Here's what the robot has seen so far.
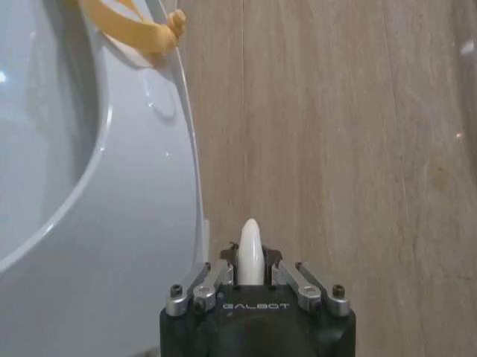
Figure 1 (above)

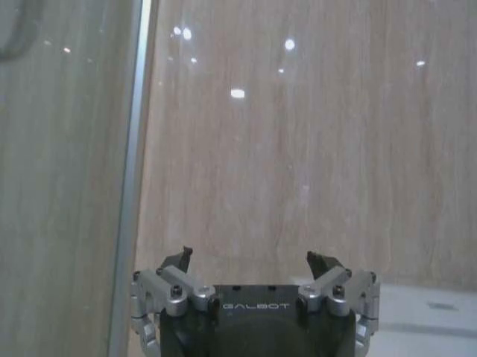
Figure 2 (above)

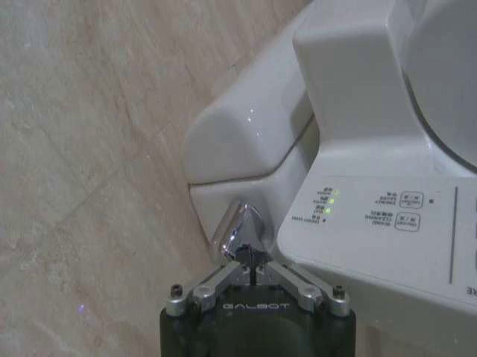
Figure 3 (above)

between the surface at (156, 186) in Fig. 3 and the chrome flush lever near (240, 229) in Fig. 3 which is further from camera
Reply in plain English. The surface at (156, 186) in Fig. 3 is more distant.
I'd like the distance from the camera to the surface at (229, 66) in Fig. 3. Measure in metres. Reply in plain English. Somewhere near 0.377 meters.
